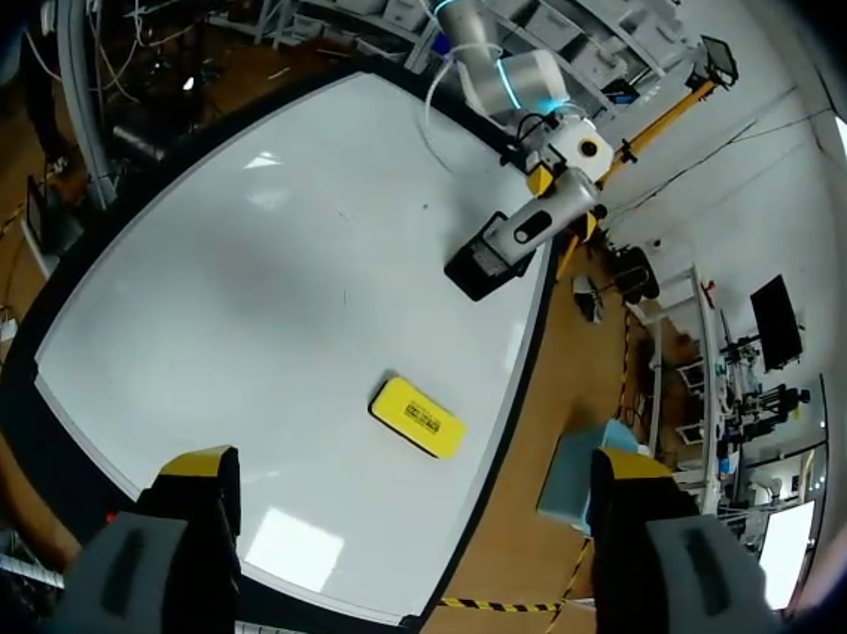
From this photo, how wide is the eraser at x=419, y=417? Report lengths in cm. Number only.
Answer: 5.3
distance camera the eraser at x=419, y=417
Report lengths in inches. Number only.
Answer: 13.3
